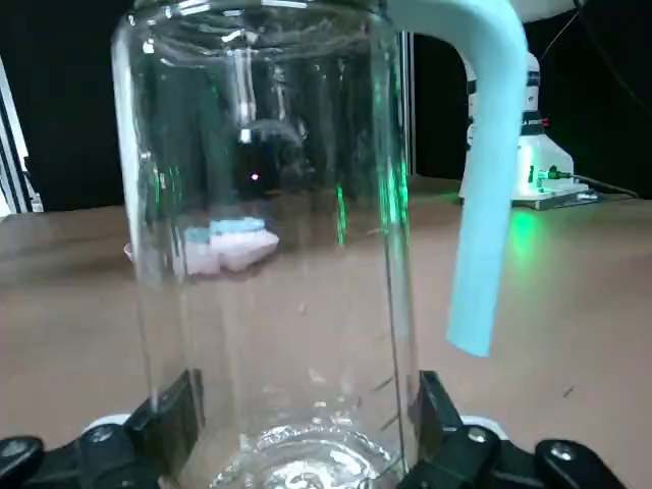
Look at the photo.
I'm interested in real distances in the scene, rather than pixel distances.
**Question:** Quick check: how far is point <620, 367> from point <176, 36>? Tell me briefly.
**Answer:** Close to 9.6 in.

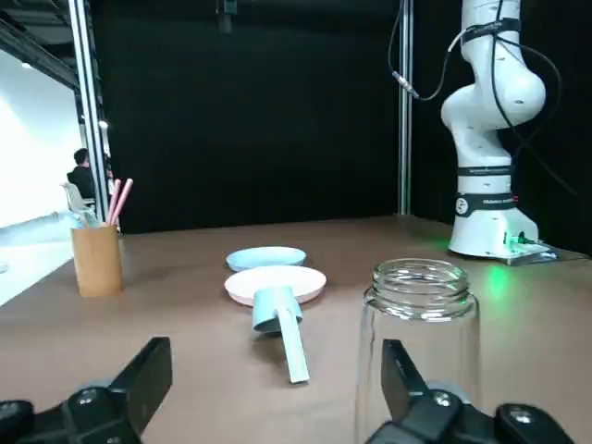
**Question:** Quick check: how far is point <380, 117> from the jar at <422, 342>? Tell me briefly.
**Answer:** Close to 53.0 in.

